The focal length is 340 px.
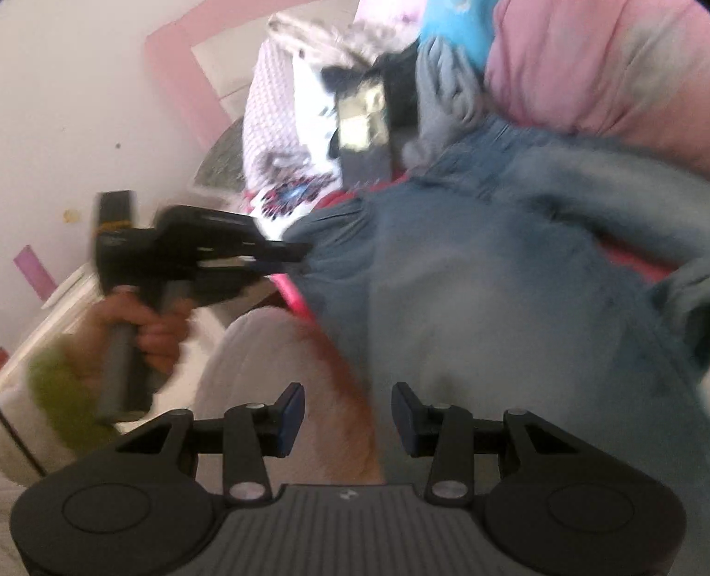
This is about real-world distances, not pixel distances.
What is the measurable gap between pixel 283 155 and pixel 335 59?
0.18 metres

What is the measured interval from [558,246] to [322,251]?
0.669ft

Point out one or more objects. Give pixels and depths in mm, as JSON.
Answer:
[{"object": "denim", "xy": [514, 315], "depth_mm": 173}]

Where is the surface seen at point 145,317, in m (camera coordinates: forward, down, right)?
(0.217, 0.019, -0.151)

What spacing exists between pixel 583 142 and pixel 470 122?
0.14 meters

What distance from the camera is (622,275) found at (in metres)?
0.15

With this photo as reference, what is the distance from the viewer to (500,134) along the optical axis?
0.38 meters

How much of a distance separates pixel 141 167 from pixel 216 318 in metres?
0.52

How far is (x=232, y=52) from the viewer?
2.372ft

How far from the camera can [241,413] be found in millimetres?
85

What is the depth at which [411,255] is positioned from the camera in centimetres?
25.0

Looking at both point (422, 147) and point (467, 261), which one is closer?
point (467, 261)

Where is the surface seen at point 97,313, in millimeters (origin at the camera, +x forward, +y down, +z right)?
(205, 16, -192)

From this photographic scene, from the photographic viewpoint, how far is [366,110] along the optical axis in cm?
41.0

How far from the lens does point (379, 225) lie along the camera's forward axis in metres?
0.30

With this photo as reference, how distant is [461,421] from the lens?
3.26 inches

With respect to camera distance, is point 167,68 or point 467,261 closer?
point 467,261

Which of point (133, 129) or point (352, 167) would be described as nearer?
point (352, 167)
